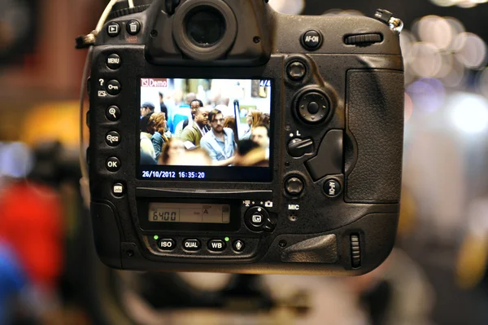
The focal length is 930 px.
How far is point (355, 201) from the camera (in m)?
0.468
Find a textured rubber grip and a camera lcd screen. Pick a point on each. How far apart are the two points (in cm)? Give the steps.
Textured rubber grip: pixel (375, 135), depth ≈ 46.7 cm
Camera lcd screen: pixel (205, 130), depth ≈ 45.9 cm
Difference in the image plane ≈ 8.5 cm
Depth difference = 46.7 - 45.9 = 0.8 cm
Straight-line distance = √(difference in the image plane² + depth difference²) = √(8.5² + 0.8²) = 8.5 cm
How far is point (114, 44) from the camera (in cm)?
47.1
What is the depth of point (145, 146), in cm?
46.6
